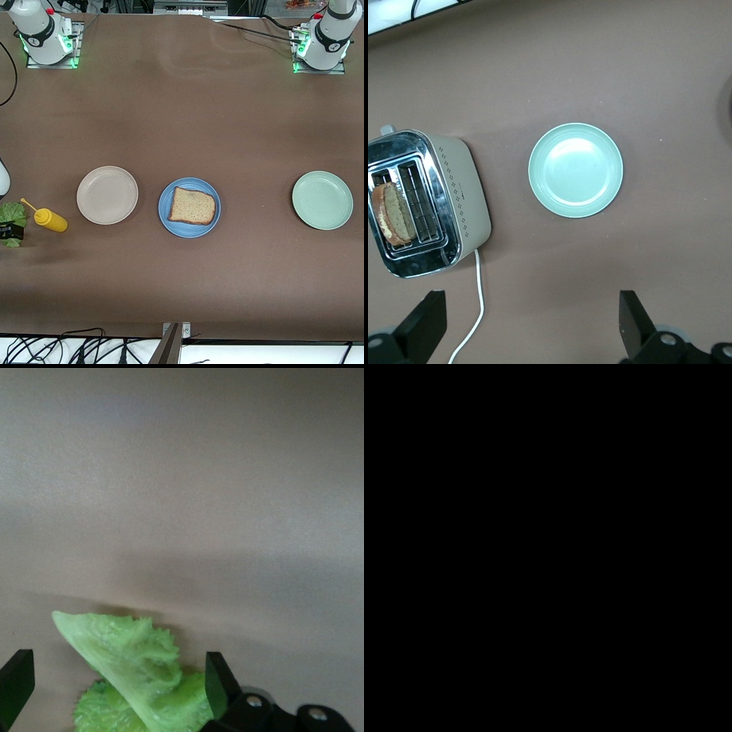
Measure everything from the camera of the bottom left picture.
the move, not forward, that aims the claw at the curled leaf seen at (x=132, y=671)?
Right: 0.6 cm / down: 0.5 cm
